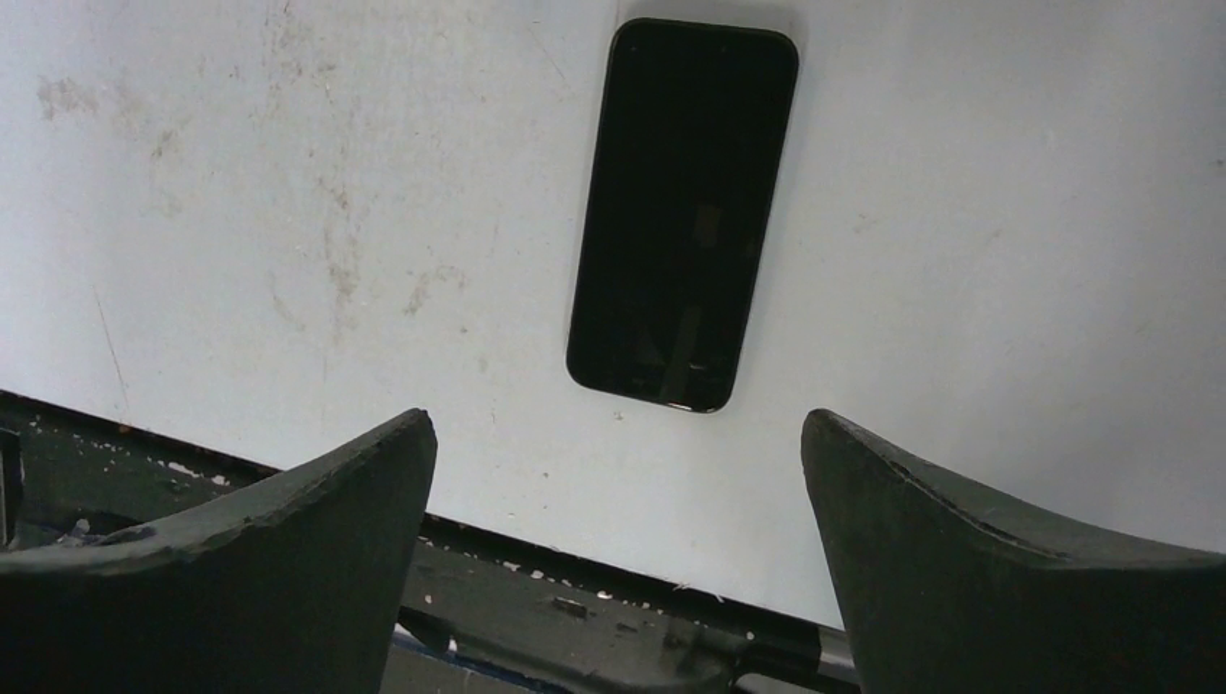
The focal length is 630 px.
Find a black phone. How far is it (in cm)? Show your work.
Position in the image: (700, 80)
Edges: (589, 193), (765, 227)
Size in pixels = sqrt((765 - 589)^2 + (227 - 193)^2) = 179 px
Physical size ≈ 7.1 cm
Depth = focal length * physical size / size in pixels = 630 * 7.1 / 179 = 25.0 cm
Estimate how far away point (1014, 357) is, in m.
0.233
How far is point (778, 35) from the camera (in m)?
0.224
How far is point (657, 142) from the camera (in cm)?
24.1
